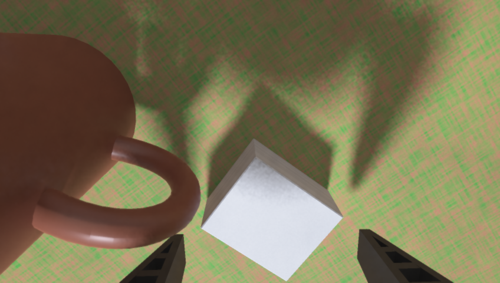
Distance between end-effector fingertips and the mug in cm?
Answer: Approximately 8.8 cm.
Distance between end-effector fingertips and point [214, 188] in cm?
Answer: Approximately 3.9 cm.
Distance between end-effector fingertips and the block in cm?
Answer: Approximately 1.8 cm.
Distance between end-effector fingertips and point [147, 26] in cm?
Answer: Approximately 10.6 cm.
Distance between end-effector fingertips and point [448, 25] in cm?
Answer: Approximately 12.0 cm.
